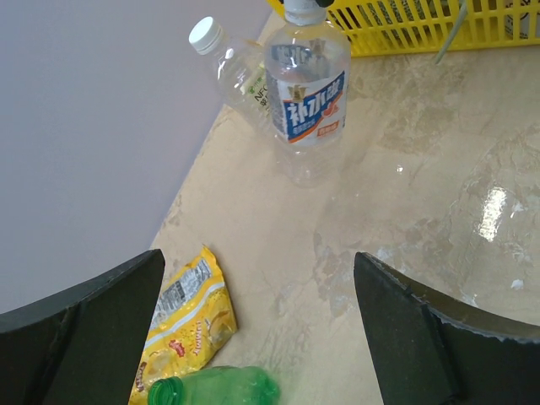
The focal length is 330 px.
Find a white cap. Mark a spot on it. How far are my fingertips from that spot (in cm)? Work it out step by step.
Where the fingertips would meet: at (257, 259), depth ≈ 14.8 cm
White cap: at (207, 34), depth ≈ 37.5 cm
Forward = object depth - fingertip depth = 37.5 - 14.8 = 22.7 cm
Right of the fingertips ≈ -7.0 cm
Down from the fingertips ≈ -22.1 cm
Total distance = sqrt(forward^2 + right^2 + down^2) = sqrt(22.7^2 + (-7.0)^2 + (-22.1)^2) = 32.4 cm
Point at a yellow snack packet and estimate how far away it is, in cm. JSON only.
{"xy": [194, 322], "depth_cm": 49.5}
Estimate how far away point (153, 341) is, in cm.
50.3
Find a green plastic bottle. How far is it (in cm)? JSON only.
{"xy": [224, 386], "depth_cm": 32.1}
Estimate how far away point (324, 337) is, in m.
0.385
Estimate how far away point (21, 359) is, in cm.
6.6
